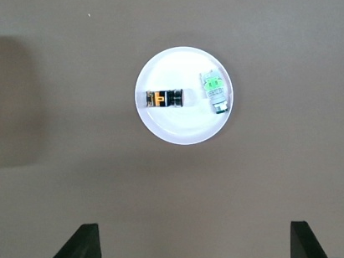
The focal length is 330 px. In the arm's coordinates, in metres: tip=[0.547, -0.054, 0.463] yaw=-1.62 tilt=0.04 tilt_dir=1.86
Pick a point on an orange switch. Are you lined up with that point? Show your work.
Orange switch: at (164, 99)
Spot straight below the gripper: (217, 111)
Error right in the picture ≈ -0.096 m
Error up in the picture ≈ 0.025 m
Picture right, in the arm's axes = (cos(yaw), sin(yaw)) = (cos(-1.62), sin(-1.62)) = (-0.049, -0.999)
Picture up, in the arm's axes = (-sin(yaw), cos(yaw)) = (0.999, -0.049)
Move = error right × picture right + error up × picture up = -0.096 × (-0.049, -0.999) + 0.025 × (0.999, -0.049) = (0.030, 0.095) m
New position = tip + move = (0.547, -0.054) + (0.030, 0.095) = (0.577, 0.041) m
Length of the move = √(0.030² + 0.095²) = 0.100 m
Lined up (within 0.02 m)? 0.100 ≥ 0.02, so no
